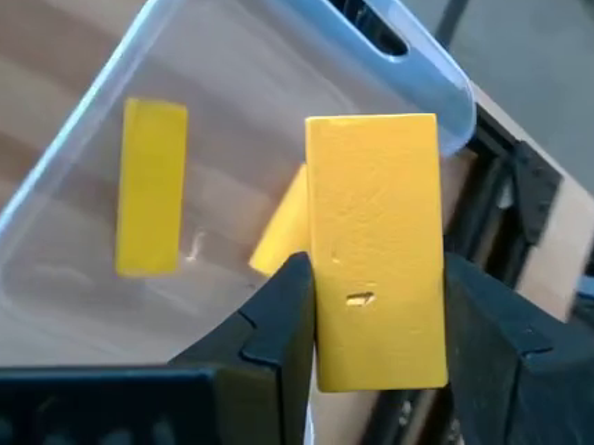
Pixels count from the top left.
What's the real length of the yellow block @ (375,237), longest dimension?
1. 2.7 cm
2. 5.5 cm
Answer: 2
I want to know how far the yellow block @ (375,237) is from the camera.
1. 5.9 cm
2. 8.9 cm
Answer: 2
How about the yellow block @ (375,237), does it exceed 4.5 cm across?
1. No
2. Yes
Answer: 1
